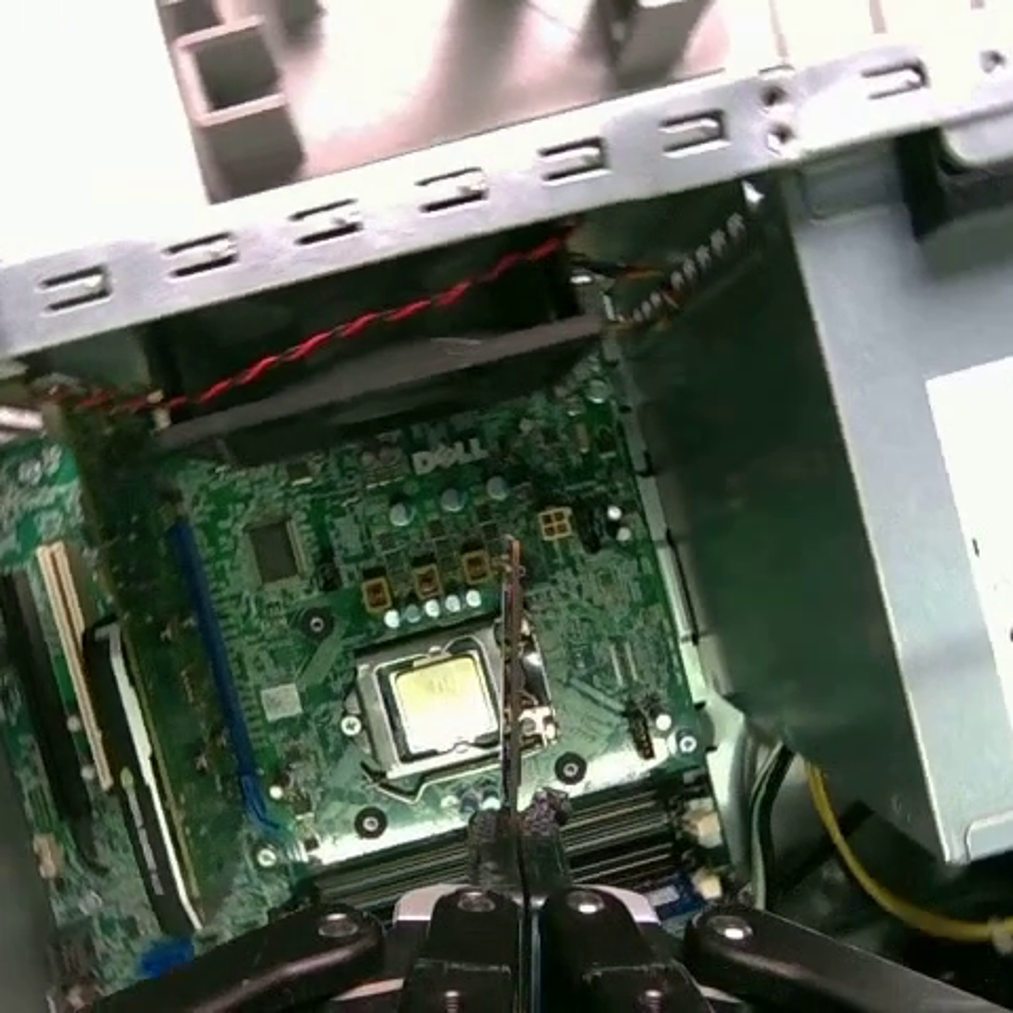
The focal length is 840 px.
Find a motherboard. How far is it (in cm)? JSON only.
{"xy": [241, 663], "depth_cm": 30.1}
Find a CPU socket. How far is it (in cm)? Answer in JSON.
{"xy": [425, 701], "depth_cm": 29.7}
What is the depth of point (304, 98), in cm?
30.5
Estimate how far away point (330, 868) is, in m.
0.303
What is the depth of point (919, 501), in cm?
16.2
